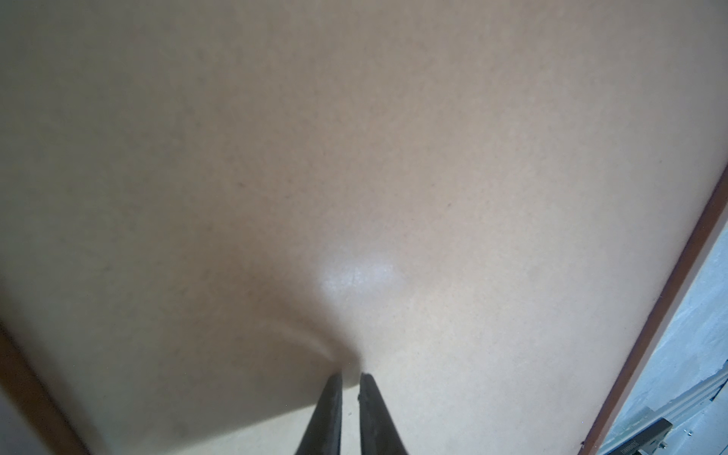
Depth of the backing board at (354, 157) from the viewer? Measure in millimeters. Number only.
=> 70
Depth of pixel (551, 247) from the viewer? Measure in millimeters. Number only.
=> 114
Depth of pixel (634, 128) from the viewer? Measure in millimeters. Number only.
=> 107
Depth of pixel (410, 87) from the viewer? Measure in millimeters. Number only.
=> 68
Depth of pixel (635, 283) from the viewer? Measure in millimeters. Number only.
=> 164
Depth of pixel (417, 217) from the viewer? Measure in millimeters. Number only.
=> 84
